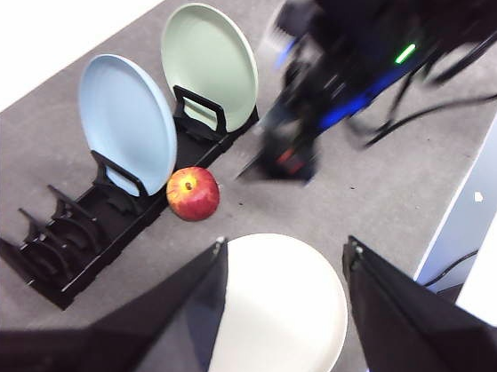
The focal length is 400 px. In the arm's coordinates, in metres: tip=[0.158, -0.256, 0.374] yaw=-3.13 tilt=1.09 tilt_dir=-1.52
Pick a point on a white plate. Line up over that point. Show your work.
White plate: pixel (276, 306)
Going straight down, the gripper lands: below the image
Error right in the image ~ -0.044 m
Error up in the image ~ 0.135 m
Image right, in the arm's axes = (cos(yaw), sin(yaw)) = (cos(-3.13), sin(-3.13)) = (-1.000, -0.012)
Image up, in the arm's axes = (-sin(yaw), cos(yaw)) = (0.012, -1.000)
Move = error right * image right + error up * image up = -0.044 * (-1.000, -0.012) + 0.135 * (0.012, -1.000) = (0.046, -0.134) m
Target = tip + move = (0.158, -0.256) + (0.046, -0.134) = (0.204, -0.390) m
Length of the move = sqrt(0.046**2 + (-0.134)**2) = 0.142 m
Lined up to begin with (within 0.02 m)? 0.142 >= 0.02, so no
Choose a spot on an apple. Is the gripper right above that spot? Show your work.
Apple: pixel (193, 194)
Going straight down, the gripper lands: below the image
Error right in the image ~ -0.150 m
Error up in the image ~ 0.265 m
Image right, in the arm's axes = (cos(yaw), sin(yaw)) = (cos(-3.13), sin(-3.13)) = (-1.000, -0.012)
Image up, in the arm's axes = (-sin(yaw), cos(yaw)) = (0.012, -1.000)
Move = error right * image right + error up * image up = -0.150 * (-1.000, -0.012) + 0.265 * (0.012, -1.000) = (0.153, -0.263) m
Target = tip + move = (0.158, -0.256) + (0.153, -0.263) = (0.311, -0.519) m
Length of the move = sqrt(0.153**2 + (-0.263)**2) = 0.304 m
Lined up (within 0.02 m)? 0.304 >= 0.02, so no
